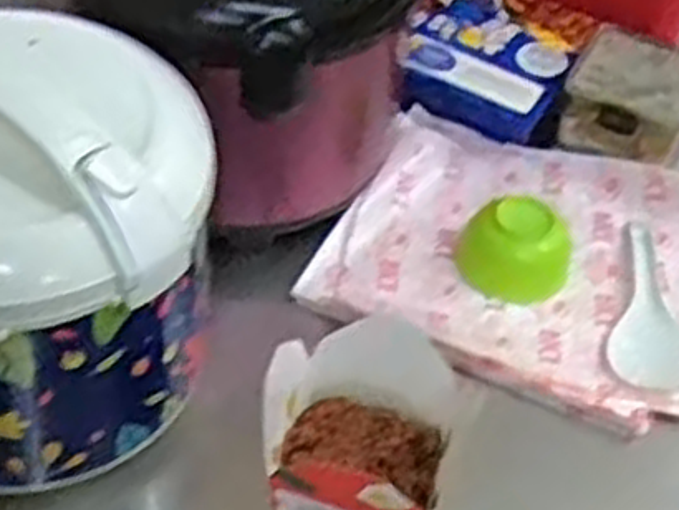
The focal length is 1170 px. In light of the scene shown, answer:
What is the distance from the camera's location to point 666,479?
826mm

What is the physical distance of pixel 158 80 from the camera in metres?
0.71

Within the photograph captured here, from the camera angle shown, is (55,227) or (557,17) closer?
(55,227)

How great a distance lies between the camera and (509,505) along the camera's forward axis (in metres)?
0.81

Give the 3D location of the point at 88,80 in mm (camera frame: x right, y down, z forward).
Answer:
(-144, -100, 665)

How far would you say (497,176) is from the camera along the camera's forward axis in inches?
39.84

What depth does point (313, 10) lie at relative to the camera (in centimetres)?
81.5

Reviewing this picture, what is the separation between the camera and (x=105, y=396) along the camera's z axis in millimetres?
702

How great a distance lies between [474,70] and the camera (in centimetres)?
102.8

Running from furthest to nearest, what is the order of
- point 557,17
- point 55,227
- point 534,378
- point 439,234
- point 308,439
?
point 557,17 > point 439,234 > point 534,378 > point 308,439 > point 55,227

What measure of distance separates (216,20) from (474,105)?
0.955 ft

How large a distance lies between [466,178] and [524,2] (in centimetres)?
19.3

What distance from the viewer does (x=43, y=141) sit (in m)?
0.63

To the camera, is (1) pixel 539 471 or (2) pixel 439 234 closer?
(1) pixel 539 471

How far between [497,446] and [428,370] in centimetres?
10.7

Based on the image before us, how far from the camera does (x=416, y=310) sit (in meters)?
0.90

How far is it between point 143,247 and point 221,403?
29.0cm

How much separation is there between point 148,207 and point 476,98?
445 millimetres

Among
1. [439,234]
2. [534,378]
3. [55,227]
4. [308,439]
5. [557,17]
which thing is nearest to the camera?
[55,227]

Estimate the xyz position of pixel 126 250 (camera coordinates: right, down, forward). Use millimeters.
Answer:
(-115, -2, 625)

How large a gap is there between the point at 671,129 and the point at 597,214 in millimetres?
89

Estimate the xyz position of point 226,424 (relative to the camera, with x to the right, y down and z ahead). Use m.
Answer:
(-0.087, 0.131, 0.895)
